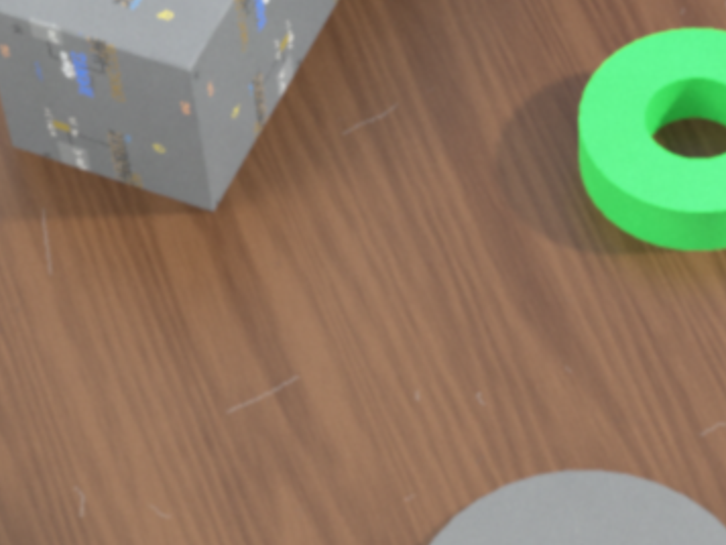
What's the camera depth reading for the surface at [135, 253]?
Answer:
Its depth is about 86.4 centimeters.
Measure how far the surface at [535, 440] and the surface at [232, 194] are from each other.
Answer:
Close to 12.9 centimeters.
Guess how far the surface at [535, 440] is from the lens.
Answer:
Its depth is about 81.6 centimeters.
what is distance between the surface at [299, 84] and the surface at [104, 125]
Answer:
Estimated: 7.2 centimeters.
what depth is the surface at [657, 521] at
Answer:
It's about 79.3 centimeters away.
